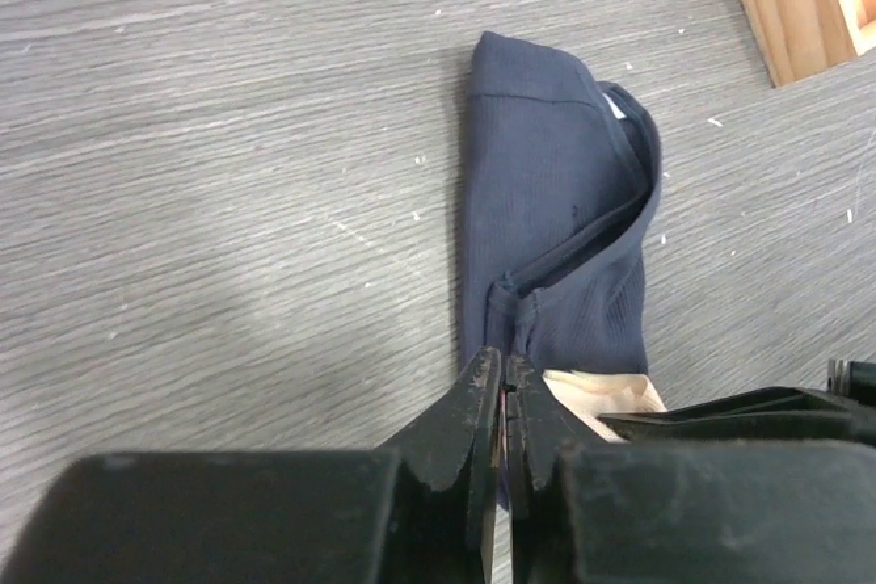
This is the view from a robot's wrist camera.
Operator: Give me the depth of the navy cloth at (561, 189). Report lengths in millimeters. Digits only.
Robot: 246
Operator: How far does the navy cloth at (561, 189) extend at its longest? Report lengths in millimeters. Digits only.
Robot: 135
